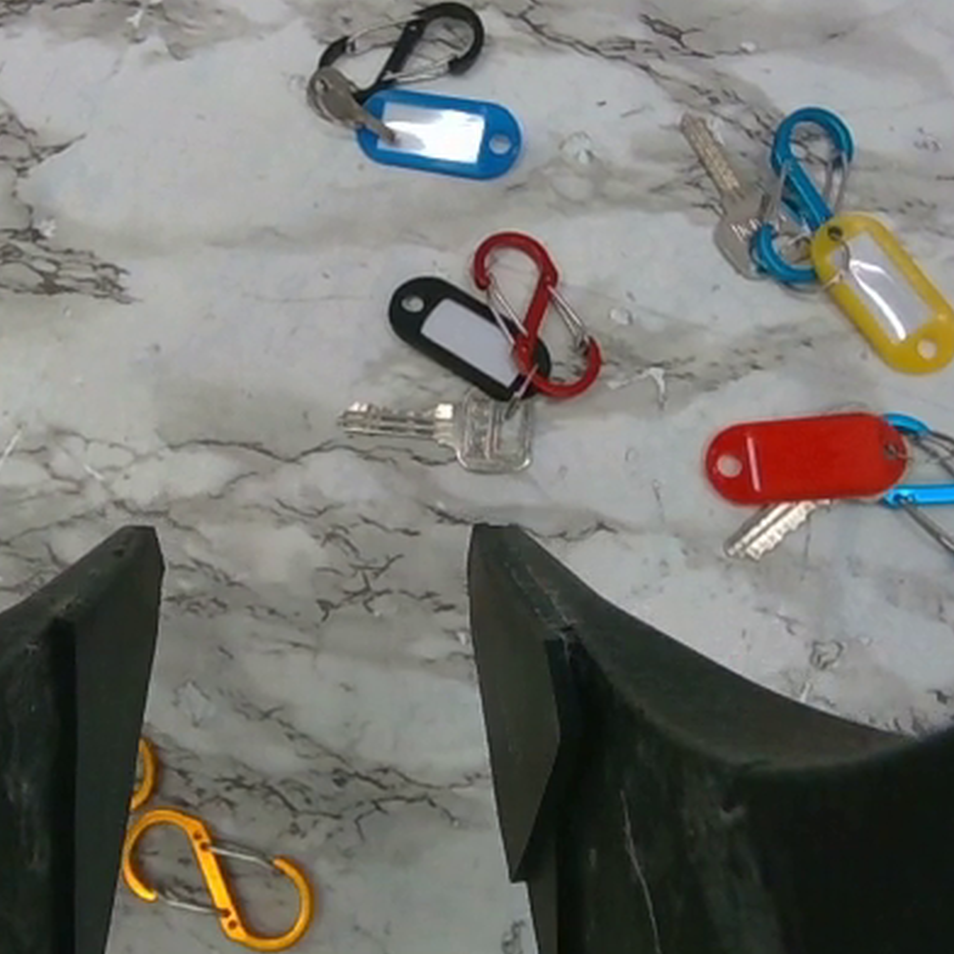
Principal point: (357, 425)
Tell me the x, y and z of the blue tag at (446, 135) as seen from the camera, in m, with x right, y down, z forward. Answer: (0.026, -0.085, 0.280)
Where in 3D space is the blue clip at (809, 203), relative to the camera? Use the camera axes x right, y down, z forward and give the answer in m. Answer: (0.124, -0.061, 0.262)
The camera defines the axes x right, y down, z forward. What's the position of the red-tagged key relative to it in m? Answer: (0.123, 0.008, 0.245)
